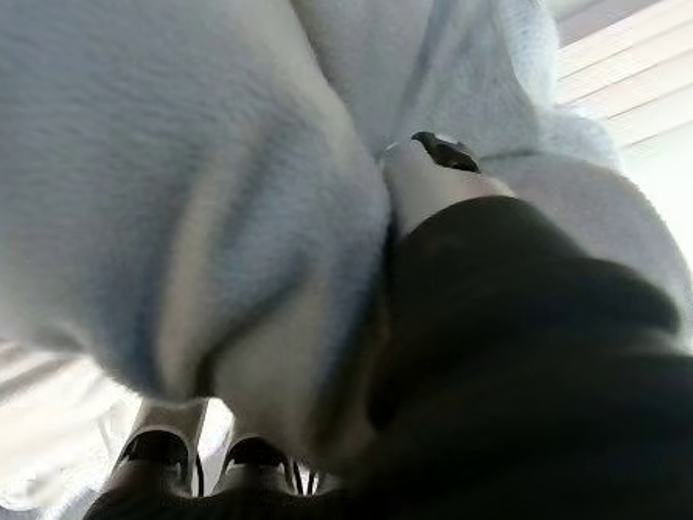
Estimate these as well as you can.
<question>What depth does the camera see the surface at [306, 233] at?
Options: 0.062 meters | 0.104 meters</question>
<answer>0.062 meters</answer>
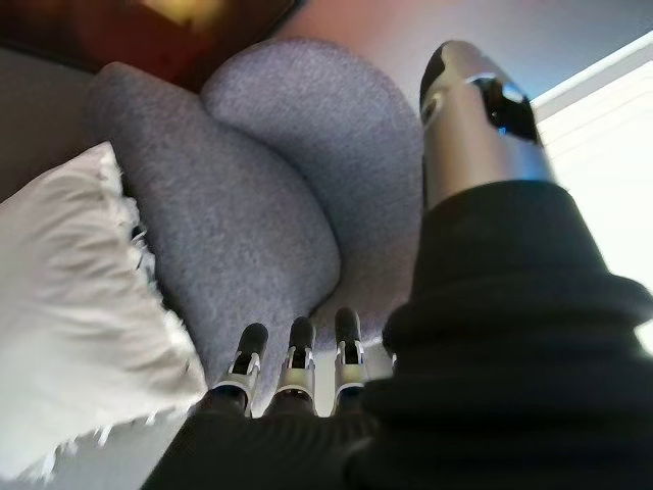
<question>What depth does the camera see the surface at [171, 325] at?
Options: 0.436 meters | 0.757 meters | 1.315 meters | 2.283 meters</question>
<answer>0.436 meters</answer>
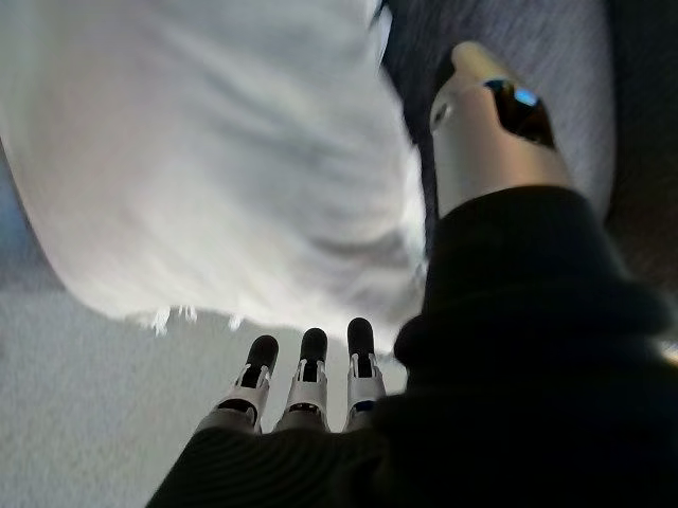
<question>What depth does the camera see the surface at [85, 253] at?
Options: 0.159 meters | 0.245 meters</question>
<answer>0.245 meters</answer>
